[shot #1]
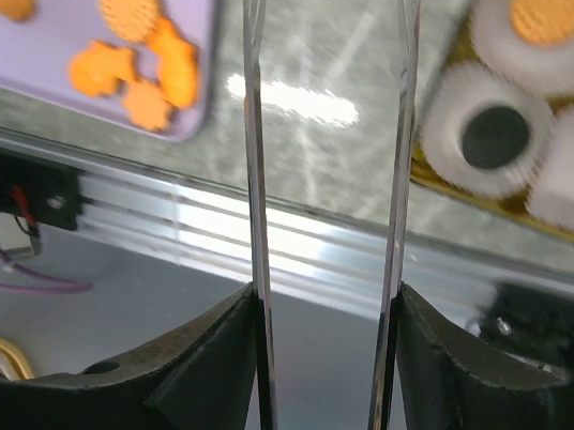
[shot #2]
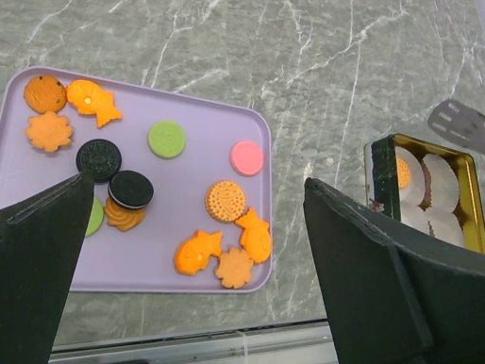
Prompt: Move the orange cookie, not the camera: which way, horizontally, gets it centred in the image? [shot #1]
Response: right

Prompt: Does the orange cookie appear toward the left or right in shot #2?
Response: left

